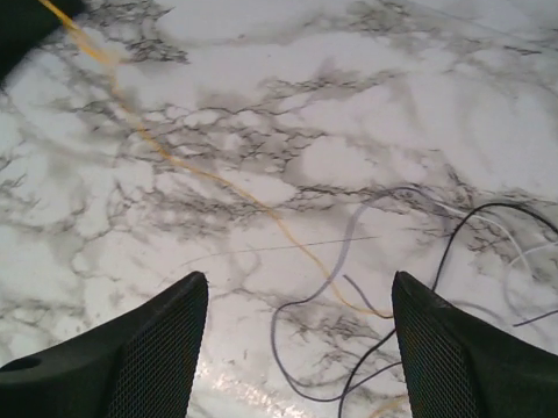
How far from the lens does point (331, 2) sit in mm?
407

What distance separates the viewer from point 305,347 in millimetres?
395

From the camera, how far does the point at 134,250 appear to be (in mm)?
443

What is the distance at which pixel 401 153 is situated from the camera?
0.38 metres

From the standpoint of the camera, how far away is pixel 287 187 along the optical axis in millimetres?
408

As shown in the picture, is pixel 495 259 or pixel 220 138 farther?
pixel 220 138

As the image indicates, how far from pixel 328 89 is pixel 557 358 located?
351 millimetres

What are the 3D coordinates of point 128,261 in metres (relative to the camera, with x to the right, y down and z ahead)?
(-0.144, 0.051, 0.445)

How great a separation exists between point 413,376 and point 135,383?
73mm

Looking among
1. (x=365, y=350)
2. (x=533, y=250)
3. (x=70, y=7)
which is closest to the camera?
(x=70, y=7)

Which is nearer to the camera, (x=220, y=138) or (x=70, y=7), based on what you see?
(x=70, y=7)

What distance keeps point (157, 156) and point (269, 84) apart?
0.13 m

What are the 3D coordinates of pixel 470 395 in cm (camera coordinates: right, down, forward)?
(3.4, 3.3, 7.8)

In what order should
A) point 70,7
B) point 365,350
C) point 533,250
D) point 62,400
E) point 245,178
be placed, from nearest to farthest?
point 62,400, point 70,7, point 533,250, point 365,350, point 245,178

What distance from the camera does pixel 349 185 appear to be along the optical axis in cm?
39.4

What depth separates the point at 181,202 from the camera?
0.43 metres

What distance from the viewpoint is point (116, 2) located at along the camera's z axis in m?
0.46

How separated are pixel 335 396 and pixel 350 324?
0.210 feet

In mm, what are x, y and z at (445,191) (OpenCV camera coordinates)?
(139, -15, 373)

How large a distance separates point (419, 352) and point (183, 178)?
0.35 meters

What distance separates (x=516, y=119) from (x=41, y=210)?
0.45m

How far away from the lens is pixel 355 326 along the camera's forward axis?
0.39 m

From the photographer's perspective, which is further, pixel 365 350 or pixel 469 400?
pixel 365 350
